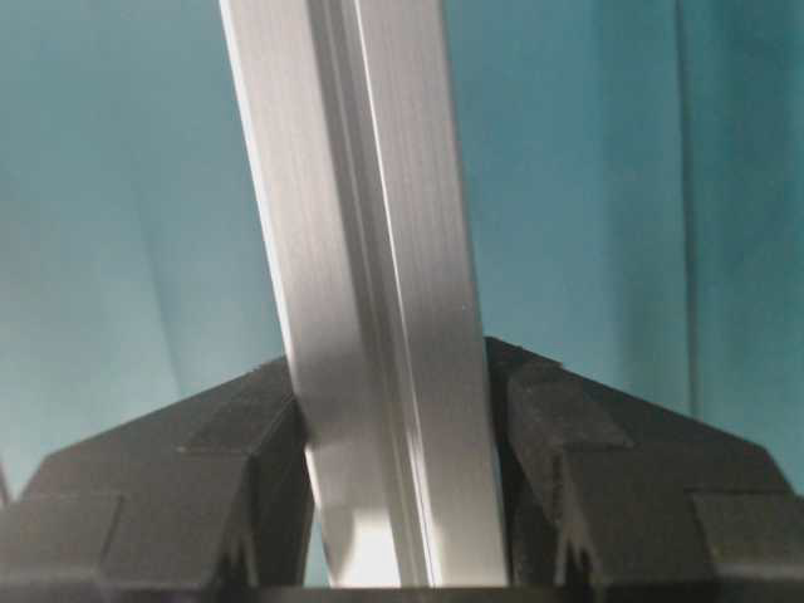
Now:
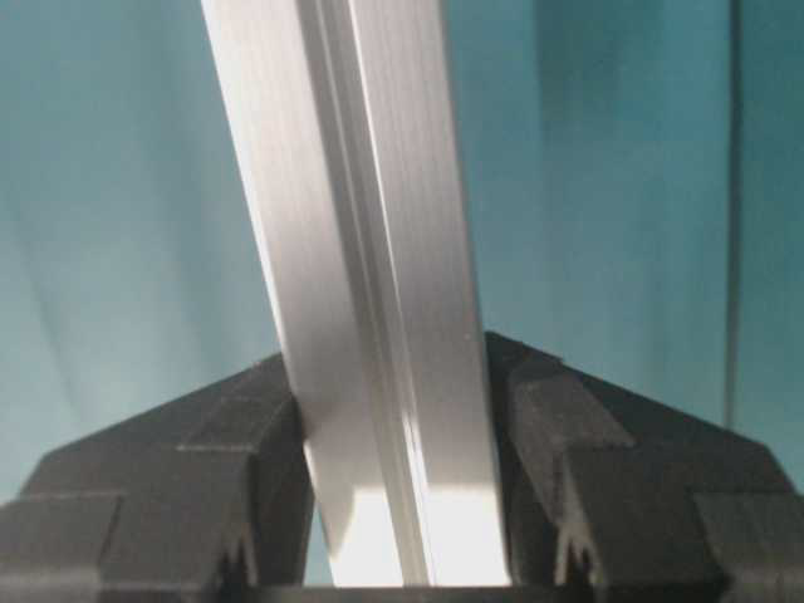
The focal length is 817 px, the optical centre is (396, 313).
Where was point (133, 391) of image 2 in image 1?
[226, 370]
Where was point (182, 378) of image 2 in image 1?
[265, 361]
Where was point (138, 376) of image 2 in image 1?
[231, 358]
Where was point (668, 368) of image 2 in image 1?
[644, 366]
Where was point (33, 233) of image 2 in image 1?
[164, 242]
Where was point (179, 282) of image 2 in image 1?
[268, 284]
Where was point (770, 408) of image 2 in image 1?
[726, 402]
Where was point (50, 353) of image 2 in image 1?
[166, 337]
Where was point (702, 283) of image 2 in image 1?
[668, 297]
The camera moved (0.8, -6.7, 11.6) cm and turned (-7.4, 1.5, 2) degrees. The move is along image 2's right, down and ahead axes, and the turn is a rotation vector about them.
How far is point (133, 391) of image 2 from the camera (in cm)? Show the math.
Same point in image 1: (226, 370)
Lens distortion: small
With the camera's turn undone = (226, 370) rotated by (7.4, -1.5, -2) degrees = (204, 271)
Disparity in y = 271 - 391 = -120 px
Pixels from centre = 271 - 313 = -42 px
Depth = (focal length * move down - pixels from centre * move ahead) / disparity = (817 * (-6.7) - (-42) * 11.6) / (-120) = (-5473.9 - (-487.2)) / (-120) = -4986.7 / (-120) = 41.6 cm
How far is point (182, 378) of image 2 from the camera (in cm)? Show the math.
Same point in image 1: (265, 361)
Lens distortion: small
With the camera's turn undone = (265, 361) rotated by (7.4, -1.5, -2) degrees = (243, 260)
Disparity in y = 260 - 378 = -118 px
Pixels from centre = 260 - 313 = -53 px
Depth = (focal length * move down - pixels from centre * move ahead) / disparity = (817 * (-6.7) - (-53) * 11.6) / (-118) = (-5473.9 - (-614.8)) / (-118) = -4859.1 / (-118) = 41.2 cm
